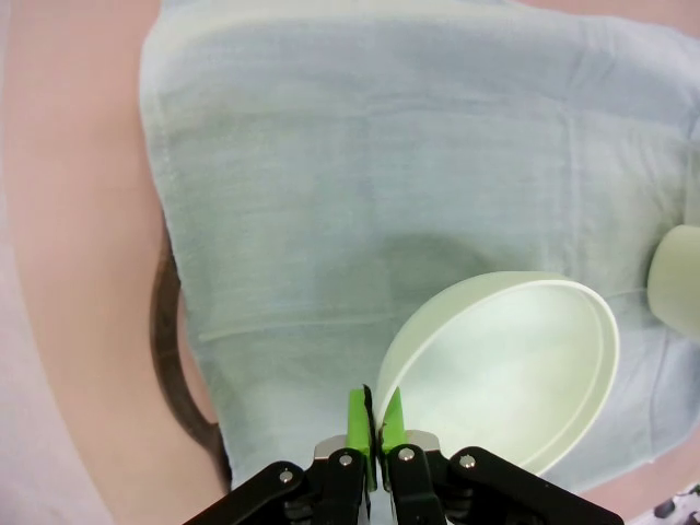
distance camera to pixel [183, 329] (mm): 191
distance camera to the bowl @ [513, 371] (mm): 178
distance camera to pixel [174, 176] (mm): 171
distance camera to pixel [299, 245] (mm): 192
